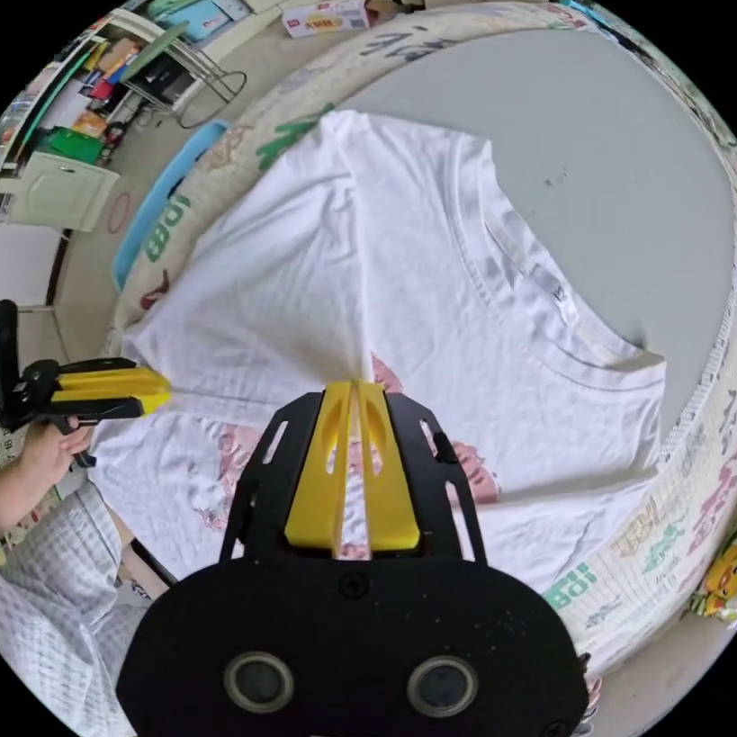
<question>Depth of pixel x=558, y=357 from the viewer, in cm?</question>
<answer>20.7 cm.</answer>
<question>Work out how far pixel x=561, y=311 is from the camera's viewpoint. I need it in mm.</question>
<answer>197 mm.</answer>
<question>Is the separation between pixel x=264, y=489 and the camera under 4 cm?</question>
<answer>No.</answer>
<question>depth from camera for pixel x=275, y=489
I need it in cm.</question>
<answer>6.7 cm.</answer>
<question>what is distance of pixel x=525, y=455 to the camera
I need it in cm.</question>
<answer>22.9 cm.</answer>
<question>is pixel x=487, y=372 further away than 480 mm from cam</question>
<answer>No.</answer>
